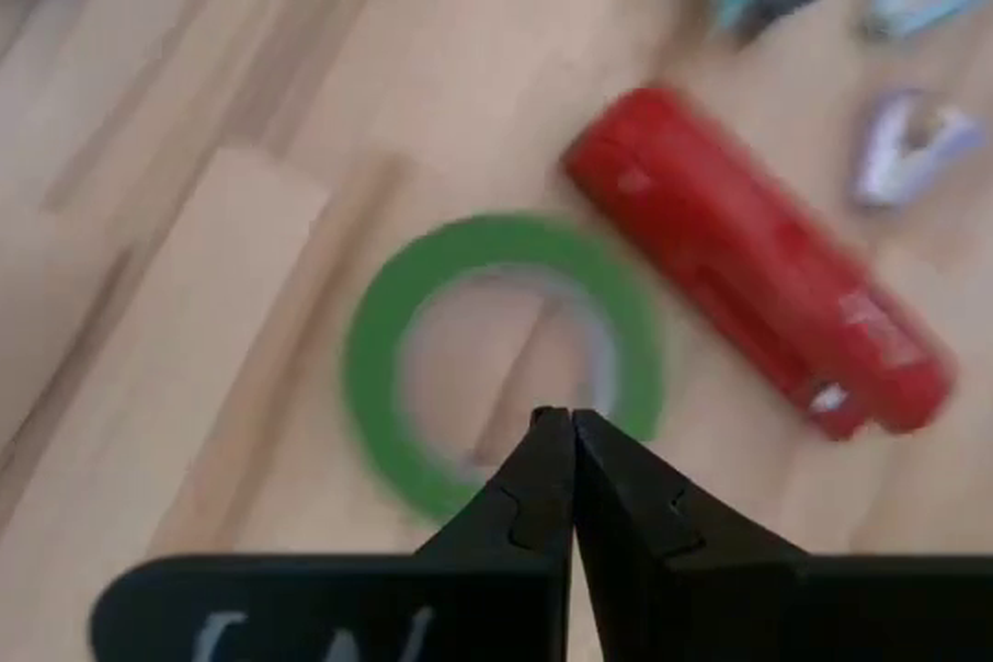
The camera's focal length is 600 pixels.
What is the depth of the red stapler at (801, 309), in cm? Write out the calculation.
True span: about 16.4 cm
Opposite edges: (605, 113), (919, 427)
Span in the image = sqrt((919 - 605)^2 + (427 - 113)^2) = 444 px
Depth = focal length * true span / span in the image = 600 * 16.4 / 444 = 22.2 cm
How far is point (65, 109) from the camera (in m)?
0.204
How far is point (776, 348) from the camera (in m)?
0.240
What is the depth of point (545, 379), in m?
0.244
